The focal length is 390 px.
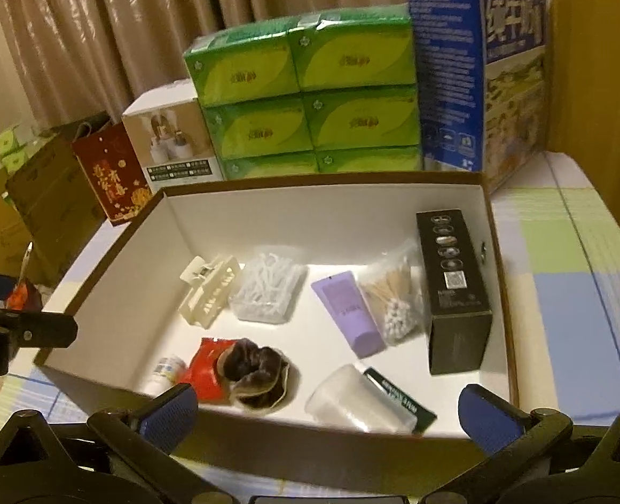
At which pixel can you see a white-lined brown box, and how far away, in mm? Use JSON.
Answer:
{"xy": [501, 296], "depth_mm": 233}

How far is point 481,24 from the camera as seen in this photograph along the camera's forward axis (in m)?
0.339

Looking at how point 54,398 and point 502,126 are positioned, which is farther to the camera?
point 502,126

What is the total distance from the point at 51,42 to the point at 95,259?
1.431 m

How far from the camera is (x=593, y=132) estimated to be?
1.714ft

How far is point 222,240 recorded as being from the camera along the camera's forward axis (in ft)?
1.507

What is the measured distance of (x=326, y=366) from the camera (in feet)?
1.139

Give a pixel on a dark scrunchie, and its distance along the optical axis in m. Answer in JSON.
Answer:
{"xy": [254, 365], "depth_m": 0.330}

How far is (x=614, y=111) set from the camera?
0.489 m

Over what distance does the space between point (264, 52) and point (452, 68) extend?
21.1 cm

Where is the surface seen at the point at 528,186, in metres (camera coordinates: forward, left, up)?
(0.501, -0.309, 0.099)

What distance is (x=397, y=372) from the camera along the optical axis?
0.327 metres

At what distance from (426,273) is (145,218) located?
0.955ft

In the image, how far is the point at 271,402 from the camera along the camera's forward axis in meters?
0.316

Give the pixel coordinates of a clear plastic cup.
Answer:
(355, 402)

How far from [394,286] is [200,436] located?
21.8 centimetres

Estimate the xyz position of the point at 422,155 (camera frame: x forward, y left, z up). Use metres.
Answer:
(0.505, -0.148, 0.131)

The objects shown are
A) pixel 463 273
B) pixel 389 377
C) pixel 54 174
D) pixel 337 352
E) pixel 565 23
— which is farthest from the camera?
pixel 54 174

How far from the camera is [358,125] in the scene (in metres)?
0.463

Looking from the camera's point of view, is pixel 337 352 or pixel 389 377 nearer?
pixel 389 377

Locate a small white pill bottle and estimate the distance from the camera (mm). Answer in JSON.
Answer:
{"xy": [165, 372], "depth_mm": 340}
